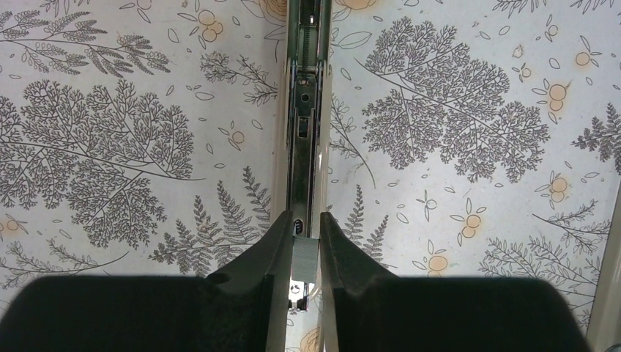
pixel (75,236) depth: 20.3cm
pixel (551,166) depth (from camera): 20.3cm
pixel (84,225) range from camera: 20.2cm
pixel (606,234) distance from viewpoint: 21.1cm
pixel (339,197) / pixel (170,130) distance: 11.4cm
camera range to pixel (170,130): 19.4cm
